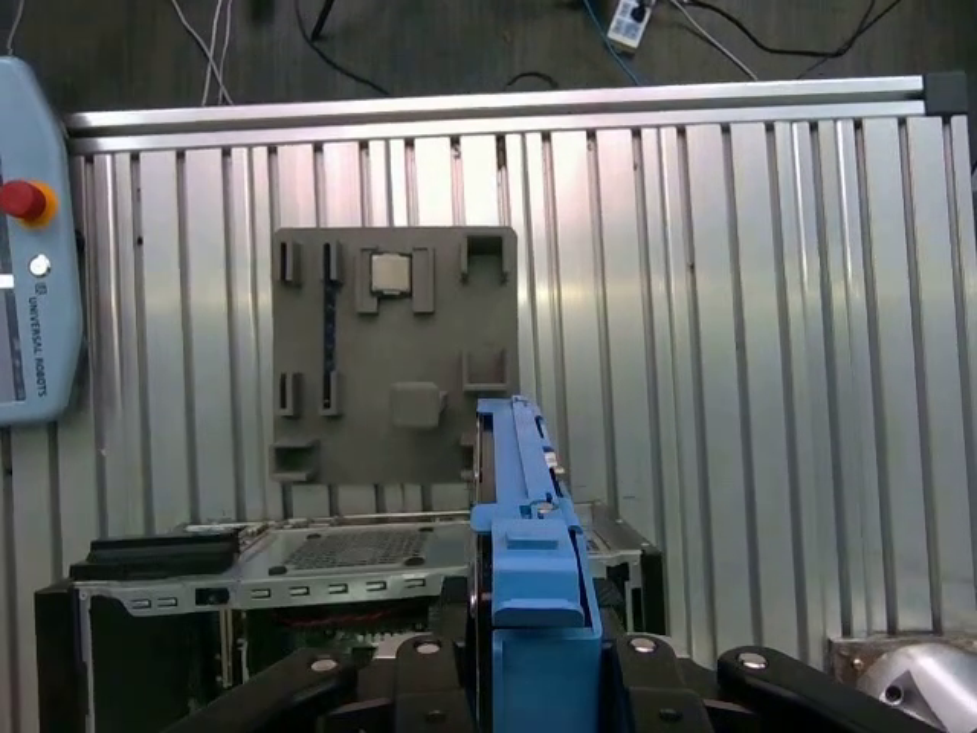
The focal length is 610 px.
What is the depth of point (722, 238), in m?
0.532
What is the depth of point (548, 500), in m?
0.172
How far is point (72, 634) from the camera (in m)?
0.342
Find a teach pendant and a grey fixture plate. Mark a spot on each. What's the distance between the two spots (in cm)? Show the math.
Teach pendant: pixel (31, 260), depth ~ 48.2 cm
Grey fixture plate: pixel (397, 353), depth ~ 51.5 cm
Gap across the image ~ 30.0 cm
Depth gap = 51.5 - 48.2 = 3.3 cm
Straight-line distance = sqrt(gap across the image**2 + depth gap**2) = sqrt(30.0**2 + 3.3**2) = 30.2 cm
